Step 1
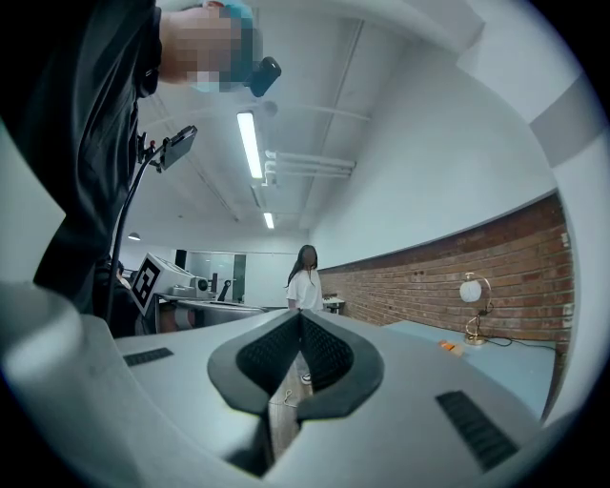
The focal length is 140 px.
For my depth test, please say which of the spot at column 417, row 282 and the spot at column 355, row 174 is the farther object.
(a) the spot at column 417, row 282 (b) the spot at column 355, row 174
b

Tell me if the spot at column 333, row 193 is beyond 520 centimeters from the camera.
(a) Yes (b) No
b

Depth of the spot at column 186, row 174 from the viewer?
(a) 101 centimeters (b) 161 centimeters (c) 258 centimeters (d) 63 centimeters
c

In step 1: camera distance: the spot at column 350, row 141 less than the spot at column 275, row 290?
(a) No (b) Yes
b

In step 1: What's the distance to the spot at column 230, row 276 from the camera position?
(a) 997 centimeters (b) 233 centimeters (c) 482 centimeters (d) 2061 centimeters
c

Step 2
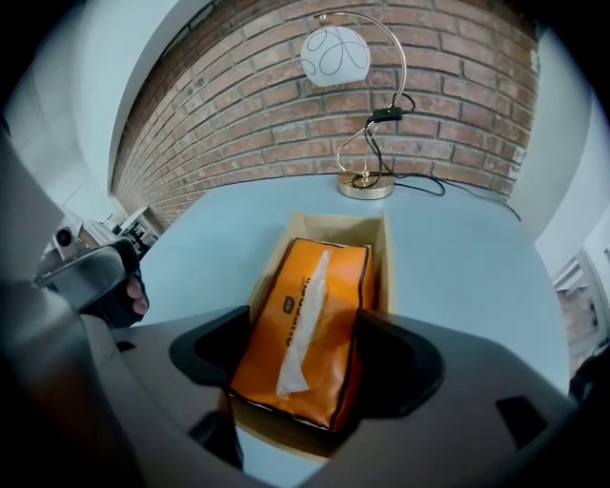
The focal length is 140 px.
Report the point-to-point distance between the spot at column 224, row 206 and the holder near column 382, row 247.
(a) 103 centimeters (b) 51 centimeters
b

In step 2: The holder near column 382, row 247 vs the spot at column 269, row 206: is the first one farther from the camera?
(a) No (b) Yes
a

